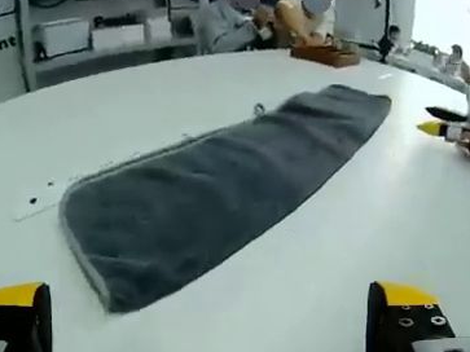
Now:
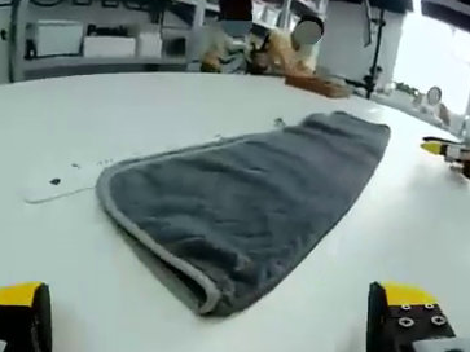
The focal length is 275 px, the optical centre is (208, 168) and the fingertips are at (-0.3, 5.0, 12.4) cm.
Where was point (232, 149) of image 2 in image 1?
[187, 151]
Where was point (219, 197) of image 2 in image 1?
[154, 208]
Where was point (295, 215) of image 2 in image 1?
[227, 222]
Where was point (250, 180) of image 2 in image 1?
[194, 186]
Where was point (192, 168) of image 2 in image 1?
[138, 180]
